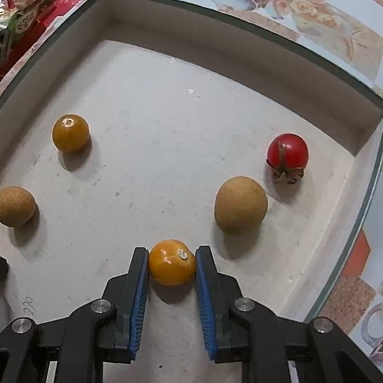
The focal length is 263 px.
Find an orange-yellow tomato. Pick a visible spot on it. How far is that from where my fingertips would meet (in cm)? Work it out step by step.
Where the fingertips would meet: pixel (172, 262), depth ≈ 12.9 cm
Orange-yellow tomato: pixel (172, 261), depth ≈ 11.2 cm
Ahead = object depth - fingertip depth = 11.2 - 12.9 = -1.7 cm
Right of the fingertips ≈ 0.0 cm
Down from the fingertips ≈ -0.5 cm
Straight-line distance = √(ahead² + right² + down²) = √((-1.7)² + 0.0² + (-0.5)²) = 1.8 cm
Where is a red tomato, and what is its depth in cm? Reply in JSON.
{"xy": [286, 151], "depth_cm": 11.7}
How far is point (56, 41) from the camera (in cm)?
15.0
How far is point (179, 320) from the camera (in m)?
0.124
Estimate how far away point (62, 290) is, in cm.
13.5
